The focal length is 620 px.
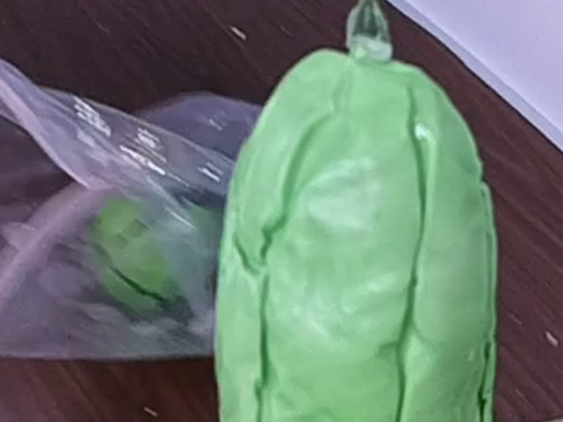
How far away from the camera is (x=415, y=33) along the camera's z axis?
60.6 centimetres

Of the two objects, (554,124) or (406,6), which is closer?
(554,124)

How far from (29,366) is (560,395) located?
1.210ft

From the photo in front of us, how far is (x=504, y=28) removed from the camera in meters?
0.562

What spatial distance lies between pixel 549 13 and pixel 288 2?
0.267 meters

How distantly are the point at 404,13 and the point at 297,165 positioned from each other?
0.630 metres

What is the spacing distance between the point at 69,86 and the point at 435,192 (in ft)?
1.719

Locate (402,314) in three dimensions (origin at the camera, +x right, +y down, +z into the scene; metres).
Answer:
(0.014, 0.012, 0.072)

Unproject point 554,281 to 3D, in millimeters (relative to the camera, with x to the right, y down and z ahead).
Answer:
(212, 56, 444)

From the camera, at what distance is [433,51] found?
591 mm

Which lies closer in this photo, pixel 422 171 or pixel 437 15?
pixel 422 171

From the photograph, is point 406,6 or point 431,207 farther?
point 406,6

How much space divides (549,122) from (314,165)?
542mm

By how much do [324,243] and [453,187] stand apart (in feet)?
0.056

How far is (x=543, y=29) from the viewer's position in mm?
524

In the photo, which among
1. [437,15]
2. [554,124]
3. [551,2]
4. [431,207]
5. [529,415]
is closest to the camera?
[431,207]

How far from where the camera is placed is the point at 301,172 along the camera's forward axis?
74 millimetres

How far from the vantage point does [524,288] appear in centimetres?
44.0

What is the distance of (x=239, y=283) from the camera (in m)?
0.079

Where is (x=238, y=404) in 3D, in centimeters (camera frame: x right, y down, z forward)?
(-0.6, 2.7, 8.2)

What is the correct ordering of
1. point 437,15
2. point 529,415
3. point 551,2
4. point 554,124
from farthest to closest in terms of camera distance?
1. point 437,15
2. point 554,124
3. point 551,2
4. point 529,415

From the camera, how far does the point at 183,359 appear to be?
398 mm

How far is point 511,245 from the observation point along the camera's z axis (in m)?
0.462
